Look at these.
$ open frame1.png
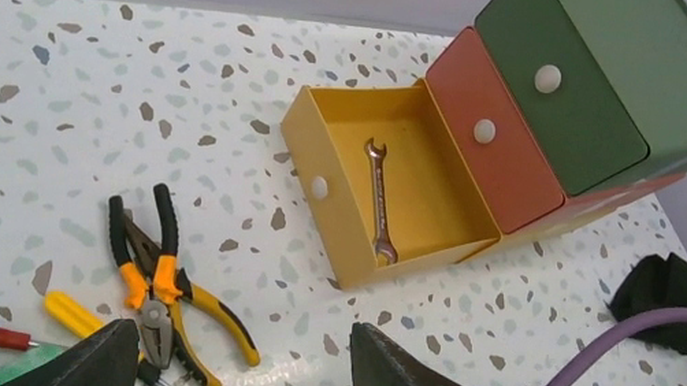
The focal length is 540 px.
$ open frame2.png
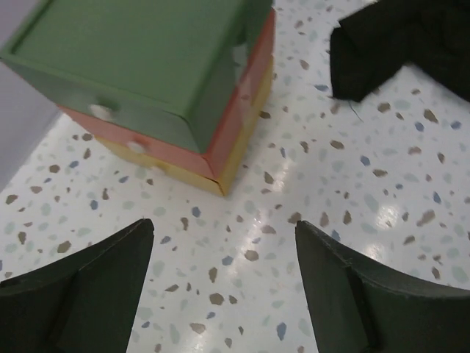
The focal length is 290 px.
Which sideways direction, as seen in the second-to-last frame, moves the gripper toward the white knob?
right
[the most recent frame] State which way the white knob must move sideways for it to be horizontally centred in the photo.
right
